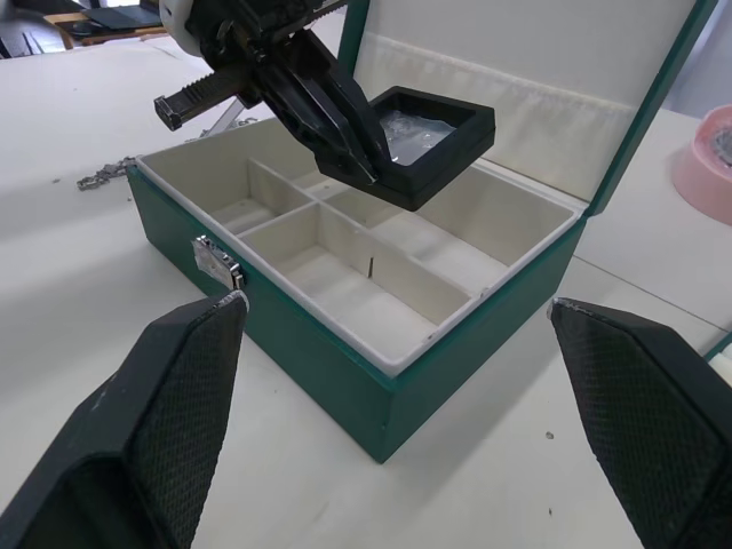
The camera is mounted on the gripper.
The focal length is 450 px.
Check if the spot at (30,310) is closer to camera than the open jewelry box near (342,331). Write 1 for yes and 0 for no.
0

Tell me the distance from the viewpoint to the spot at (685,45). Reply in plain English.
Seen from the camera, the spot at (685,45) lies at a depth of 9 in.

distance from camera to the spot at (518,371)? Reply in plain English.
The spot at (518,371) appears at a camera distance of 10 in.

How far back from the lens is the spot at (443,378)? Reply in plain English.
Relative to the camera, the spot at (443,378) sits at a depth of 8 in.

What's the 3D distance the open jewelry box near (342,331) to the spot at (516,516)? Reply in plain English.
The distance of the open jewelry box near (342,331) from the spot at (516,516) is about 4 in.

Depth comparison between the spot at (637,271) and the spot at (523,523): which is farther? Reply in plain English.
In this photo, of the spot at (637,271) and the spot at (523,523), the more distant one is the spot at (637,271).

